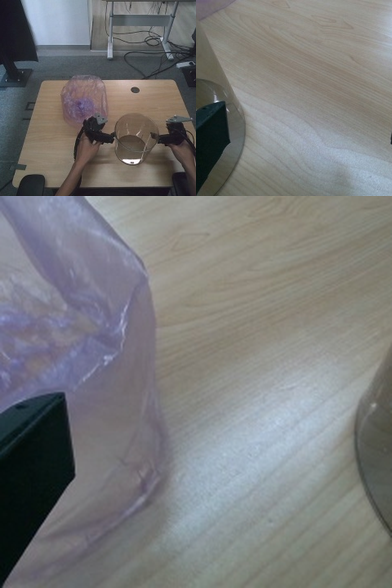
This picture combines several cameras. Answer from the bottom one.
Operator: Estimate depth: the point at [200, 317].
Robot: Approximately 21.9 centimeters
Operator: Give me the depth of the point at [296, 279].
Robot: Approximately 23.2 centimeters
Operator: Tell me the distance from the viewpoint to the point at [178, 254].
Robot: Approximately 25.1 centimeters
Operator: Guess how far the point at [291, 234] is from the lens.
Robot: Approximately 25.7 centimeters
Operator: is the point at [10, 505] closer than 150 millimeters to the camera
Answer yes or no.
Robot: Yes
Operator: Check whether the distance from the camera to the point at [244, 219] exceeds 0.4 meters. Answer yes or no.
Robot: No
